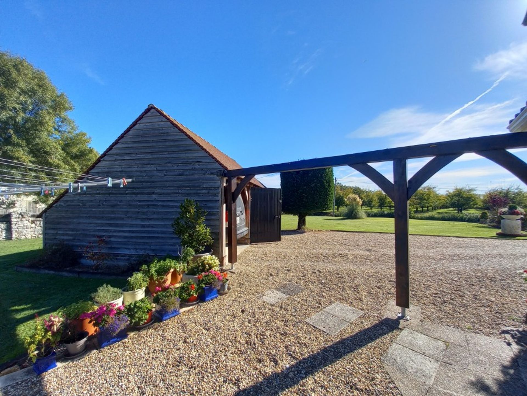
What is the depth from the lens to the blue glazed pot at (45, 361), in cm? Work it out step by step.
Edges: (33, 368), (56, 358)
Actual size across the line of sight ≈ 30.8 cm
Size in the image = √((56 − 33)² + (368 − 358)²) = 25 px
Focal length ≈ 210 px
Distance from the camera = focal length × actual size ÷ size in the image = 210 × 30.8 ÷ 25 = 258.7 cm
